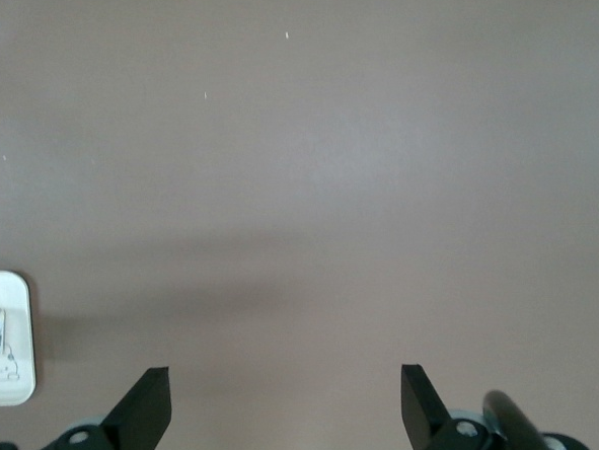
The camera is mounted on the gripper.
how far away is the spot at pixel (552,209) from the camera in this shot
Measure in centimetres. -> 63.0 centimetres
Depth reading at the spot at pixel (184,31) in centimetres? -> 60.5 centimetres
How far from the camera would you say the spot at pixel (126,19) is in centimetres? -> 60.3 centimetres
Give me the range from the camera to the spot at pixel (534,374). Measure in centimetres. -> 65.4 centimetres
Tell me the distance from the viewpoint to the spot at pixel (39,282). Measure in centimetres. -> 63.7 centimetres
What distance is the spot at pixel (175,47) from the camera at in centimetres? -> 60.7 centimetres
The spot at pixel (57,196) is how far from the camera in centimetres? -> 62.5 centimetres
